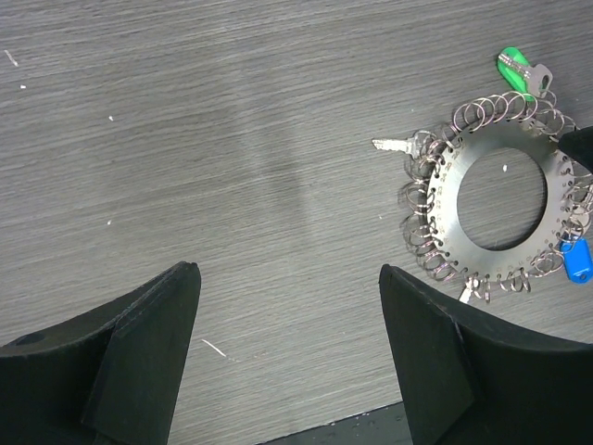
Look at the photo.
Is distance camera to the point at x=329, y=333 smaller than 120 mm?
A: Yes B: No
B: No
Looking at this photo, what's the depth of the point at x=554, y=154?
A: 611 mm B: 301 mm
B: 301 mm
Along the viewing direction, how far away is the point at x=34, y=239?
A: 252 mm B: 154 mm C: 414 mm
A: 252 mm
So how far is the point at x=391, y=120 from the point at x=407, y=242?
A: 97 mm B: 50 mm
A: 97 mm
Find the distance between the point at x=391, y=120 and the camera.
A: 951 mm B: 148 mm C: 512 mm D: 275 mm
D: 275 mm
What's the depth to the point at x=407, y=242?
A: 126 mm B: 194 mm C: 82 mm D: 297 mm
D: 297 mm
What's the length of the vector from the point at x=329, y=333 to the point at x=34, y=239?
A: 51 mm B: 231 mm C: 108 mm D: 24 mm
B: 231 mm
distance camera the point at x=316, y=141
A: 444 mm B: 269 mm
B: 269 mm
